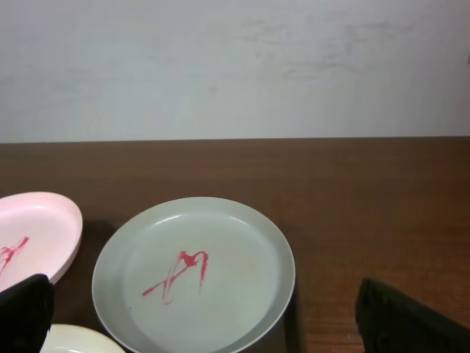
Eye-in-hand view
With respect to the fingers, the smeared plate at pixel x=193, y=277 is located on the left.
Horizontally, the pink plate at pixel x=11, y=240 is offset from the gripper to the left.
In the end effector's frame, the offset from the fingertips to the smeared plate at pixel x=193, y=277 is 1.0 cm to the left, 15.3 cm down and 17.3 cm forward.
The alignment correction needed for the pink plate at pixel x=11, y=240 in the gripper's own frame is 22.9 cm to the left and 15.5 cm down.
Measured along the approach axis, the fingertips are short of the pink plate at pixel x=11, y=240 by 23.5 cm.
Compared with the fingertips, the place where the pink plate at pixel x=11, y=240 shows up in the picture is higher.
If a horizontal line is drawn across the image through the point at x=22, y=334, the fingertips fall above it.
